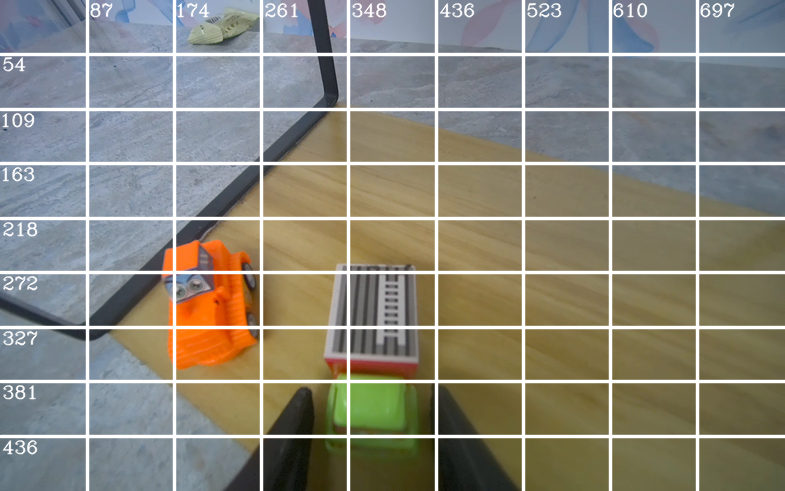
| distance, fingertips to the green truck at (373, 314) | 3.4 centimetres. |
